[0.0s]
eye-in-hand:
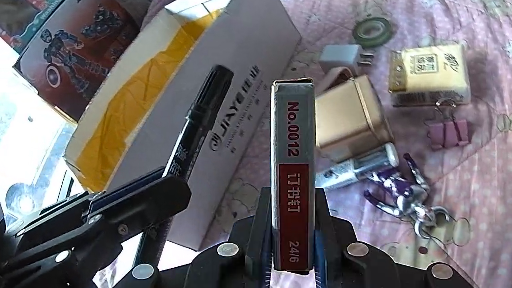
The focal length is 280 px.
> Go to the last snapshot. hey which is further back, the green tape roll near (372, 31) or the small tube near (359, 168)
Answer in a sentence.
Of the green tape roll near (372, 31) and the small tube near (359, 168), the more distant from the viewpoint is the green tape roll.
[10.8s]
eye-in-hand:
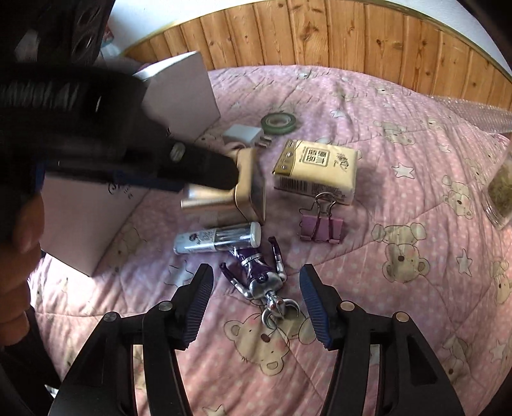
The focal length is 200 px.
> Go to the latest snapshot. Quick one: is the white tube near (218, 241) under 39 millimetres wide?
yes
